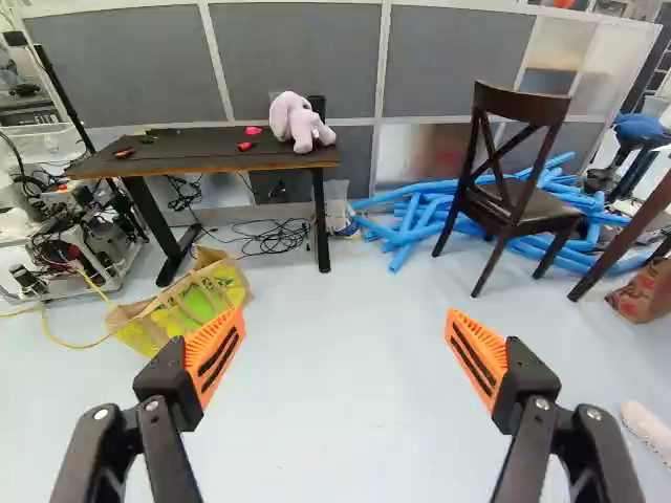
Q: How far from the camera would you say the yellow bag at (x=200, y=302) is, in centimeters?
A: 105.6 centimeters
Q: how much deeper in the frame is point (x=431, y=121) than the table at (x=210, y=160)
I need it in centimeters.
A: 54.4 centimeters
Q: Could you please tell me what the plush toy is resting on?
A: The dark-topped table.
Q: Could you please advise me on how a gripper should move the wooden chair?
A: Grip it firmly by a sturdy part of the frame, such as the backrest, and move it slowly so it doesn't tip over.
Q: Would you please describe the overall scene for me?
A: This looks like a workshop or lab space with a pale floor and grey panelled partitions. Furniture stands near the partitions, with cables and long blue tubes on the floor and some wired equipment at the left. Two orange gripper fingers reach in from the bottom of the view.
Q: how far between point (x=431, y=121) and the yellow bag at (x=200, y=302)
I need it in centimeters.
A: 162.6 centimeters
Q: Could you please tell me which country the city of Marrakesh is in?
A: Marrakesh is in Morocco.
